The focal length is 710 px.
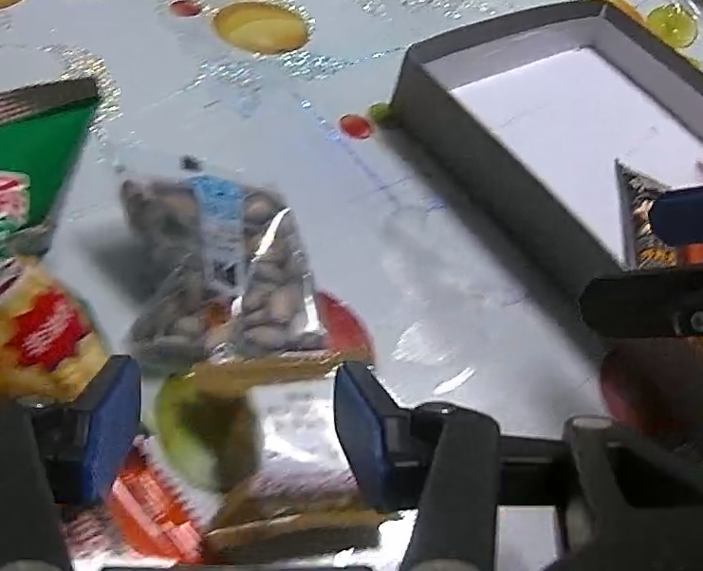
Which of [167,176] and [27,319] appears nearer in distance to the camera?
[27,319]

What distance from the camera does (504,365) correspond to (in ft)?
0.902

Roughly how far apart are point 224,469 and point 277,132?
6.59 inches

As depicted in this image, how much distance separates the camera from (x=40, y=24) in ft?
1.101

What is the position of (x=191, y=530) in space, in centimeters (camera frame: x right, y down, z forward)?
(-4.5, 7.3, 19.6)

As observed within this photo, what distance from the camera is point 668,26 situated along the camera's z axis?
18.90 inches

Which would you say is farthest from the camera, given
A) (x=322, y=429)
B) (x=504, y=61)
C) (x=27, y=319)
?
(x=504, y=61)

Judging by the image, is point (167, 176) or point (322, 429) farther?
point (167, 176)

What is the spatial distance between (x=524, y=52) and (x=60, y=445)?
37.0 cm

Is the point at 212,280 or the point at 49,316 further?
the point at 212,280

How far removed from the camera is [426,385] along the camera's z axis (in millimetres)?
263

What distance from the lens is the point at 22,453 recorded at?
0.271ft

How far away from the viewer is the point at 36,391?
0.178 meters

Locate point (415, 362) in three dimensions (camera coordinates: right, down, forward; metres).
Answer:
(0.024, 0.029, 0.267)

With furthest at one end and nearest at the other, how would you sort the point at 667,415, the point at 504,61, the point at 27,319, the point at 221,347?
the point at 504,61 → the point at 667,415 → the point at 221,347 → the point at 27,319

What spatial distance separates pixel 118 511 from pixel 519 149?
0.857ft

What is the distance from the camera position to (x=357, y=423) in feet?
0.410

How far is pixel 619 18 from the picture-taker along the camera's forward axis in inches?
16.32

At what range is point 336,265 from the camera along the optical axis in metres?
0.287

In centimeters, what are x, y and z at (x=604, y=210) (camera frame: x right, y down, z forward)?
(12.9, -3.5, 34.1)

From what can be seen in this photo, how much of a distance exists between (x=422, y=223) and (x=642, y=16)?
0.317 m

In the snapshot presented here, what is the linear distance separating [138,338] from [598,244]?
0.179m

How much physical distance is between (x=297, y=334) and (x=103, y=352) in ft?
0.248
